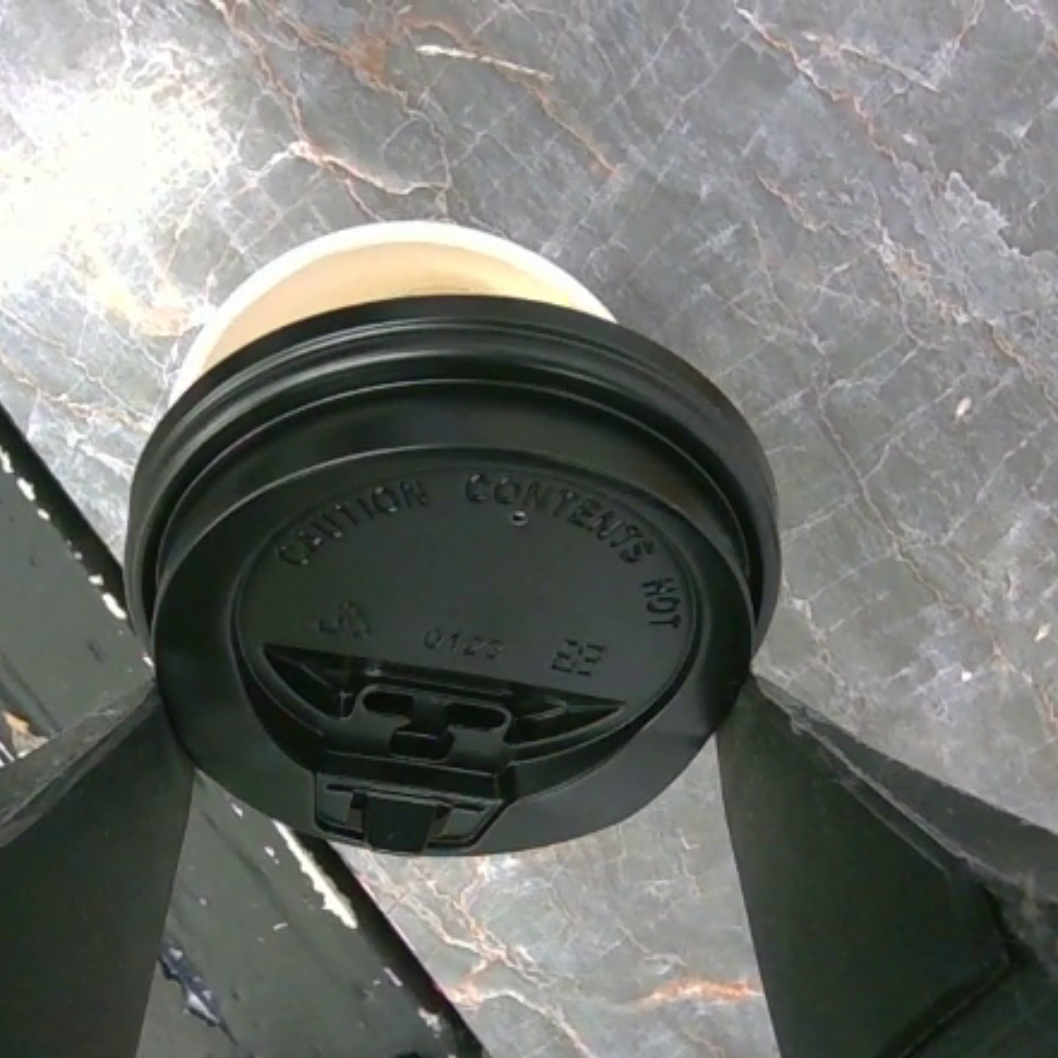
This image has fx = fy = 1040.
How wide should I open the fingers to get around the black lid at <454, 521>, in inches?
3.1 inches

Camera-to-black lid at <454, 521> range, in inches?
4.5 inches

